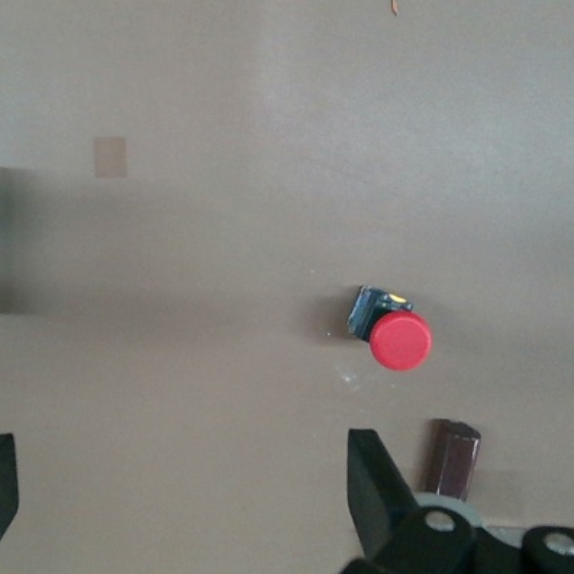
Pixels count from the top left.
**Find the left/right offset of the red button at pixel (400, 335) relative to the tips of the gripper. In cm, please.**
Estimate: 12.3cm to the right.

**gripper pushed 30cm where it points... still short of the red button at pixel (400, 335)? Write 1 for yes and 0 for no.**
0

